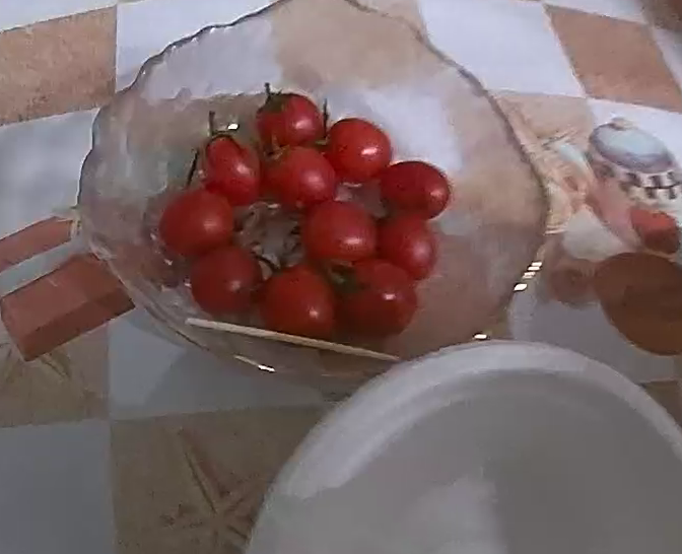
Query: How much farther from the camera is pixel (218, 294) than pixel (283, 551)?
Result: Around 2.2 inches deeper.
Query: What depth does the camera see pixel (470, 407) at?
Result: Depth: 5.8 inches.
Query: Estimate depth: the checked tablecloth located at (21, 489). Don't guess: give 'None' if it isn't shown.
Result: It's roughly 6.4 inches from the lens.
